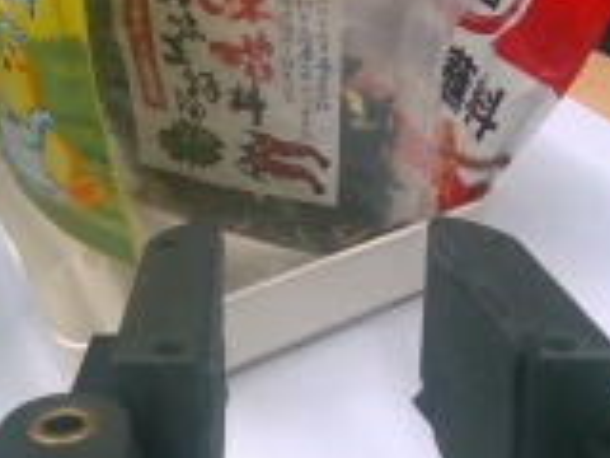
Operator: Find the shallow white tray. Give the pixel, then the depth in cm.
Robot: (287, 303), 37 centimetres
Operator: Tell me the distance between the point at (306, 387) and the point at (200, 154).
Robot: 12 centimetres.
